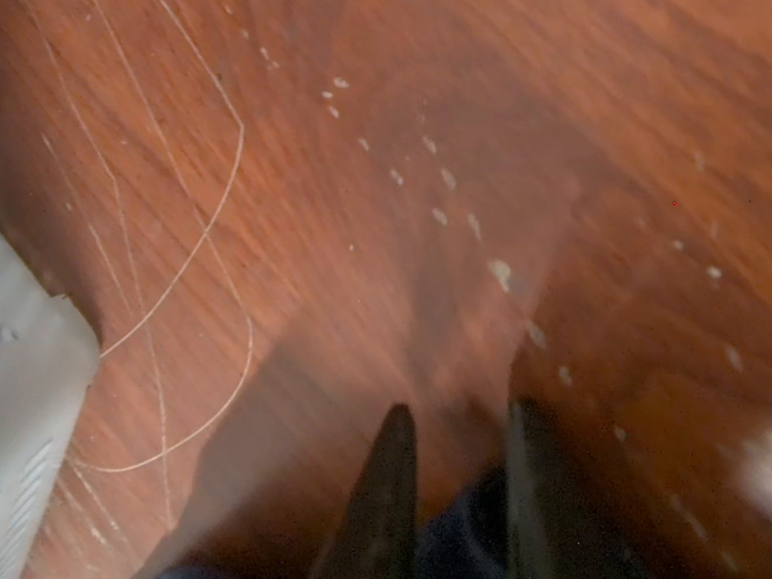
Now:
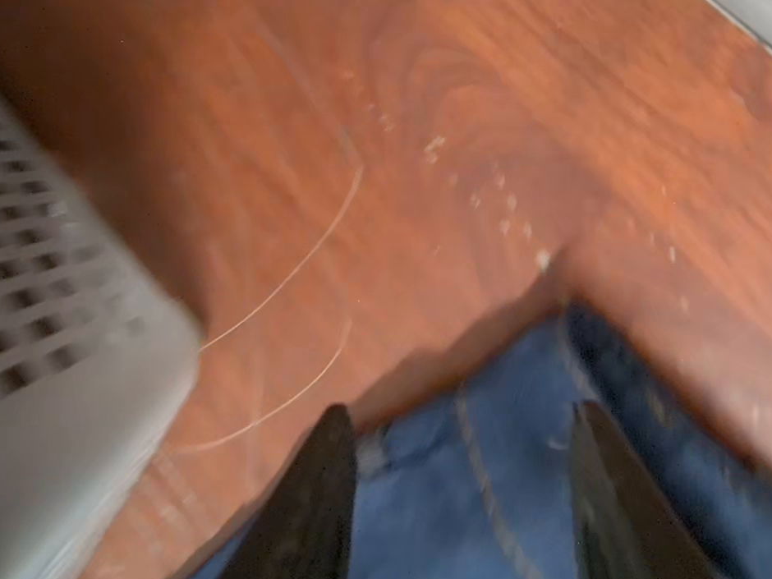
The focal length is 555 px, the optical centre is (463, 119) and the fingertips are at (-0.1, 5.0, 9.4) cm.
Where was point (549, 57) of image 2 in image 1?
out of view
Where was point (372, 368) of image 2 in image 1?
[285, 400]
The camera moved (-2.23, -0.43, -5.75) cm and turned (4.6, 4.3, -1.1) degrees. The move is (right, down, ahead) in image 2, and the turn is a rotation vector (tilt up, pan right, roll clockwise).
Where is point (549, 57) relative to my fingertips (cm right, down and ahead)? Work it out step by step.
Match in image 1: out of view, so can't triangulate
Estimated depth: about 13.9 cm
Right of the camera = (x - centre x) * depth / focal length = (549 - 463) * 13.9 / 555 = 2.2 cm
Down from the camera = (y - centre y) * depth / focal length = (57 - 119) * 13.9 / 555 = -1.6 cm
From the fingertips = (right, down, depth) - fingertips = (2.2, -1.6, 13.9) - (-0.1, 5.0, 9.4) = (2.3, -6.6, 4.5) cm
If I closed now, would that point be between the fingertips? no
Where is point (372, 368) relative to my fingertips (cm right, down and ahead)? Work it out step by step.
Match in image 1: (285, 400)
Lens distortion: small
Without the rotation = (285, 400) rotated by (-4.6, -4.3, 1.1) degrees = (222, 464)
Shift in x = 222 - 372 = -150 px
Pixels from centre = 222 - 463 = -241 px
Depth = (focal length * move right - pixels from centre * move ahead) / shift = (555 * (-2.23) - (-241) * (-5.75)) / (-150) = (-1237.65 - 1385.75) / (-150) = -2623.4 / (-150) = 17.5 cm
Right of the camera: about -2.9 cm
Down from the camera: about 7.4 cm
From the fingertips = (right, down, depth) - fingertips = (-2.9, 7.4, 17.5) - (-0.1, 5.0, 9.4) = (-2.8, 2.4, 8.1) cm
If I closed now, would that point be between the fingertips? no
